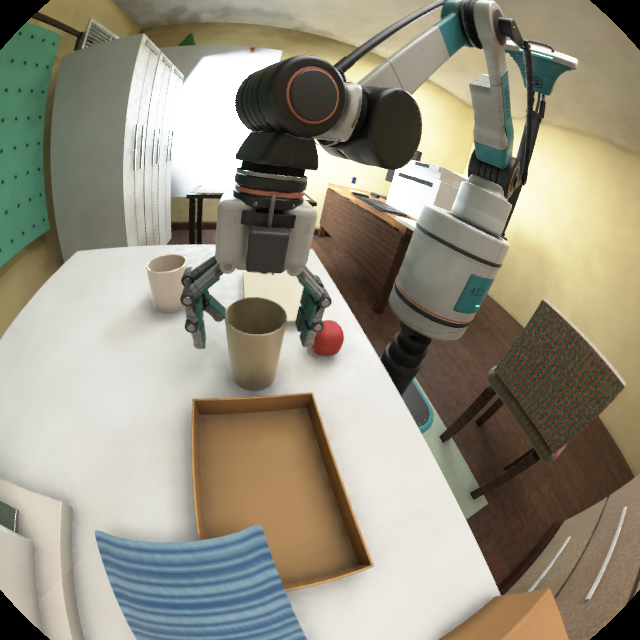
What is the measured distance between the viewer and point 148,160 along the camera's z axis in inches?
53.03

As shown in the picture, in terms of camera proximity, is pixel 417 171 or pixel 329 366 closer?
pixel 329 366

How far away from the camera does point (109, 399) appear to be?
0.25m

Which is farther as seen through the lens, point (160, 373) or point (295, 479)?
point (160, 373)

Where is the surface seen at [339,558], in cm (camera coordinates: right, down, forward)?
(2.0, 24.2, 17.4)

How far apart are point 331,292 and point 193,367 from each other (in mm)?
364

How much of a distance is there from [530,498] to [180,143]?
13.584 ft

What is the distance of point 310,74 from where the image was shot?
11.5 centimetres

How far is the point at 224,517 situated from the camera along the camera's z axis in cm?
18.9

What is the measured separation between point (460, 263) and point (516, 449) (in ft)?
4.62

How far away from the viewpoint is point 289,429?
0.969ft

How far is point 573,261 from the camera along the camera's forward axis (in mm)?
1800

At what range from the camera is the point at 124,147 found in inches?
36.49

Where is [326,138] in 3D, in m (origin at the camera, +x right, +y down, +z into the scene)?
(0.006, -0.167, 0.190)

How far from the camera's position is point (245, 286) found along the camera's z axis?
518mm

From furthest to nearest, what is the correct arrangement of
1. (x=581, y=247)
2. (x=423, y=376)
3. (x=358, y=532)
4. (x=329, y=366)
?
1. (x=581, y=247)
2. (x=423, y=376)
3. (x=329, y=366)
4. (x=358, y=532)

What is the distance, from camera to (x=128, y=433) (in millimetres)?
228

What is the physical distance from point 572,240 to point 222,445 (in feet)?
11.72

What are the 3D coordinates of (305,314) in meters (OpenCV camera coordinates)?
(-0.017, -0.006, 0.291)

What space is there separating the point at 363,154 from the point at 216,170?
2.84 metres

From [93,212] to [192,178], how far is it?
1.48 m

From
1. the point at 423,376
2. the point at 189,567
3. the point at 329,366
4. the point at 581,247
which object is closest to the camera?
the point at 189,567

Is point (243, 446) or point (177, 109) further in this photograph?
point (177, 109)
